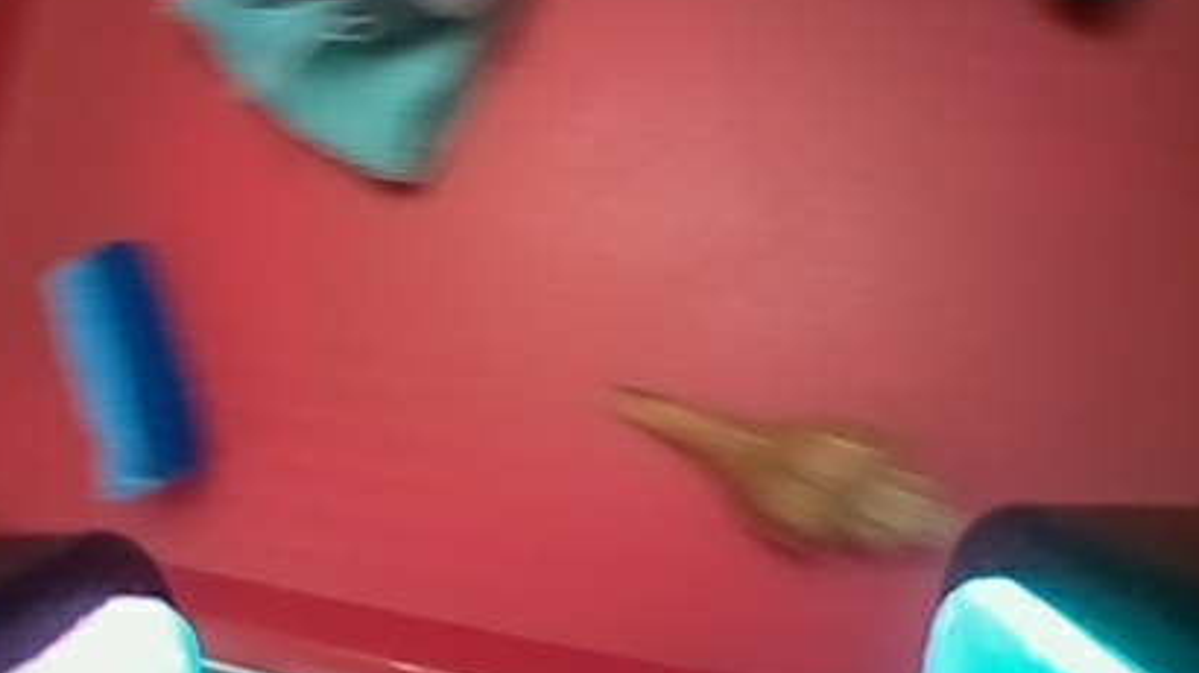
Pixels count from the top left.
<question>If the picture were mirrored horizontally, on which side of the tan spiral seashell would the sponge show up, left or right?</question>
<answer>right</answer>
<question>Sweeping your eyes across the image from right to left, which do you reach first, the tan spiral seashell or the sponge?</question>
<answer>the tan spiral seashell</answer>
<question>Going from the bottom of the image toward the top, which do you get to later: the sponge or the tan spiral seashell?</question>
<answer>the sponge</answer>
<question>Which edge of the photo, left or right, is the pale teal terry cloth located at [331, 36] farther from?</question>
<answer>right</answer>
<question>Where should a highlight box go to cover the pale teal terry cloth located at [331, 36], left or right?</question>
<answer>left</answer>
